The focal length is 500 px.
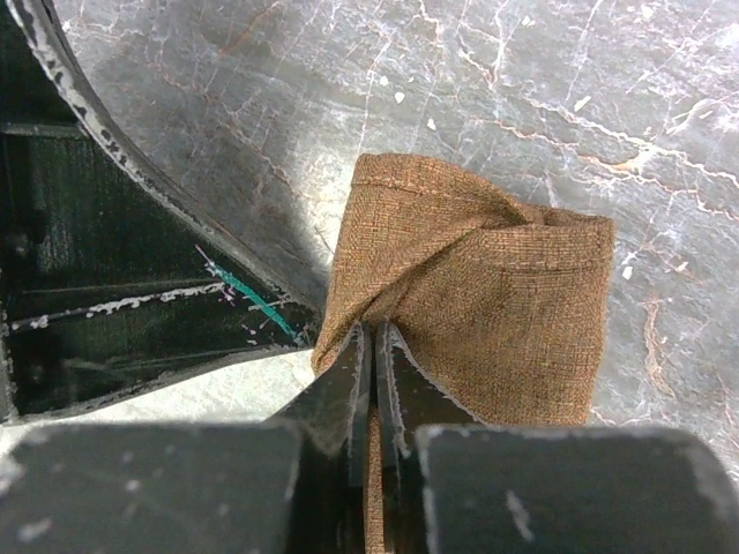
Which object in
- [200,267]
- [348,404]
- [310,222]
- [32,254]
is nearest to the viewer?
[348,404]

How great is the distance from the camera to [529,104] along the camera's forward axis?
6.03 inches

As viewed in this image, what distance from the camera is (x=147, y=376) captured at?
0.417 feet

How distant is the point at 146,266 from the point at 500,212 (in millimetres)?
91

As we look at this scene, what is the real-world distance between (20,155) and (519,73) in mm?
133

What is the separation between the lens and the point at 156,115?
0.569 ft

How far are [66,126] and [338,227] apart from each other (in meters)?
0.083

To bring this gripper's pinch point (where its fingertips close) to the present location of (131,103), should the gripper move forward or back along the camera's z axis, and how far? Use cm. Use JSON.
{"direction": "forward", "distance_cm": 2.5}

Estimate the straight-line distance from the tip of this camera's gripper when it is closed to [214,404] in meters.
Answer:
0.067

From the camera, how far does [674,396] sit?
0.493ft

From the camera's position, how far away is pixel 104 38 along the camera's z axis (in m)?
0.175

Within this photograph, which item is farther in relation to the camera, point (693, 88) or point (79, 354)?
point (693, 88)

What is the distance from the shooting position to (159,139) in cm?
17.3

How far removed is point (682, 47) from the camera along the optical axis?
145mm

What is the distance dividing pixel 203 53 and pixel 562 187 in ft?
0.415

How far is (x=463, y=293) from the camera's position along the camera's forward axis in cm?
13.5

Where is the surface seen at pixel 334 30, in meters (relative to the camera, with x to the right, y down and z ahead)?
(-0.011, -0.080, 0.162)

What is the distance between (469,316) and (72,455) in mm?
113

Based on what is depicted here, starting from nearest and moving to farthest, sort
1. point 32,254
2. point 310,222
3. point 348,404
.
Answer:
point 348,404 < point 32,254 < point 310,222

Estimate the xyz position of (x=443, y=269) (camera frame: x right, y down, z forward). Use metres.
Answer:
(0.020, -0.002, 0.135)

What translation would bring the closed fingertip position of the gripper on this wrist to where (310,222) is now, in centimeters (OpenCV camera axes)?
(-2.2, -3.5, 1.7)

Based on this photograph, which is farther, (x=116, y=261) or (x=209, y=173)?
(x=209, y=173)

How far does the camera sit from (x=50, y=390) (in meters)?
0.113

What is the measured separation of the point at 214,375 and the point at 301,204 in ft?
0.219

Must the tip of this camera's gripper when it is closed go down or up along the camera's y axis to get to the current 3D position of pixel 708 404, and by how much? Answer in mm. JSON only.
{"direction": "down", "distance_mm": 22}

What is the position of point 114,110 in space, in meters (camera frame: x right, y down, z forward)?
(-0.089, -0.058, 0.176)

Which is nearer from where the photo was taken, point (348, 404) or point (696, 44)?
point (348, 404)
